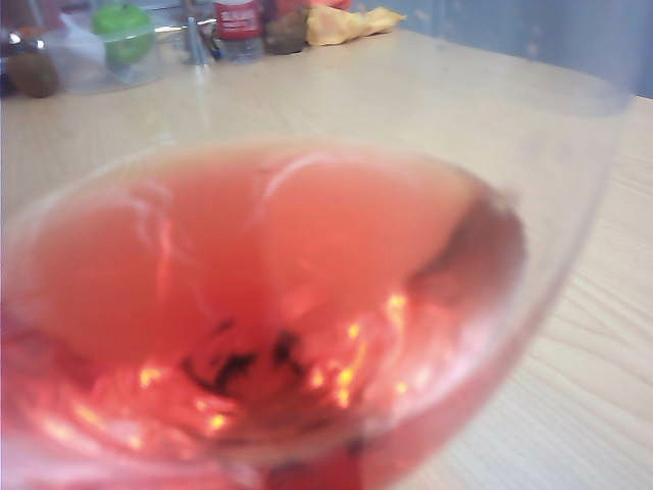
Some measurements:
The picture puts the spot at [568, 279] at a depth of twenty-six centimetres.
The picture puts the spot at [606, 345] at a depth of twenty-two centimetres.
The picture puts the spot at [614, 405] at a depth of nineteen centimetres.
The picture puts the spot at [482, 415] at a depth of nineteen centimetres.
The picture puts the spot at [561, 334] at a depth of twenty-two centimetres.
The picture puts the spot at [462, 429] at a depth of nineteen centimetres.
